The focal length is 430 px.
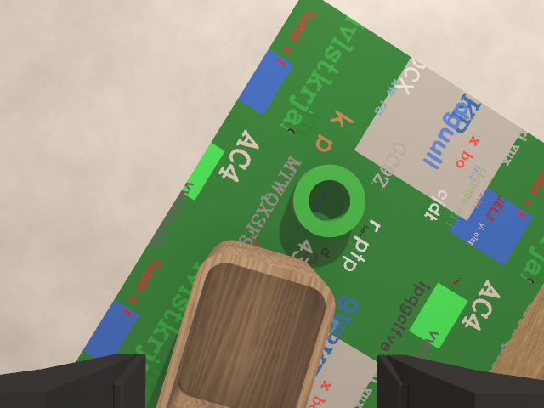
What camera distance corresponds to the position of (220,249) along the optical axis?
0.932 ft

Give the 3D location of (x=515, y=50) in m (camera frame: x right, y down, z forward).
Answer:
(0.200, -0.126, 0.351)

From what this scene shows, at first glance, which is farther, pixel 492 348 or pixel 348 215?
pixel 492 348

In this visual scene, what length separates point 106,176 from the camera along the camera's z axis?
0.336m

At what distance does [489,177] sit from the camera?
1.150 ft

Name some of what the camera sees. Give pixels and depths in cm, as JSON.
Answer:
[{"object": "bin", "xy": [249, 332], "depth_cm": 33.9}]

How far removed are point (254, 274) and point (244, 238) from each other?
0.096 feet

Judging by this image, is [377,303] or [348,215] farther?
[377,303]

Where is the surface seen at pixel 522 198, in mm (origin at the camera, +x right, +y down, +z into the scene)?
(206, -5, 352)

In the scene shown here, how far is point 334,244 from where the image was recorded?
0.345 meters

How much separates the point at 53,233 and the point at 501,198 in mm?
362

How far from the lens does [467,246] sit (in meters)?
0.350

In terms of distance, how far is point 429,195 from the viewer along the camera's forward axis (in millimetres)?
348

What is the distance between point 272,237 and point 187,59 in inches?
6.16

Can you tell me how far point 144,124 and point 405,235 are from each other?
0.226 metres

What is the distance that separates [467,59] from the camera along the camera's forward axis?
34.9cm

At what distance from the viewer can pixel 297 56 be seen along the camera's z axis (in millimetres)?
341
